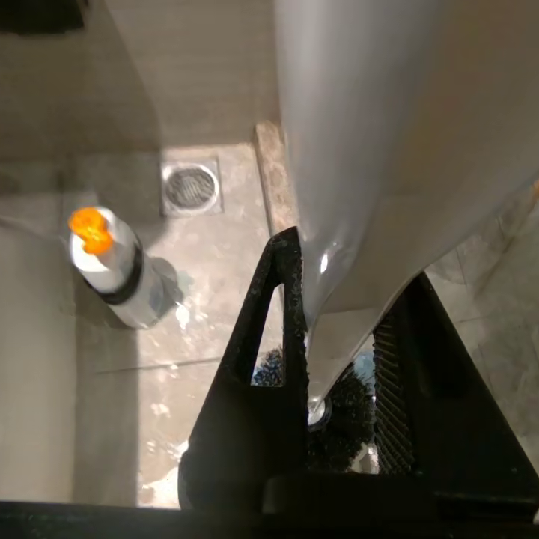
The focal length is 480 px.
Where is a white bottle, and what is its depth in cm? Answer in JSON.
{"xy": [108, 257], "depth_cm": 50.2}
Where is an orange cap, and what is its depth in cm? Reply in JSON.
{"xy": [88, 223], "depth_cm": 47.7}
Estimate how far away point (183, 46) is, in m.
0.617
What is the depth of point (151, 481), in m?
0.640
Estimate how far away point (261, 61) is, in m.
0.662
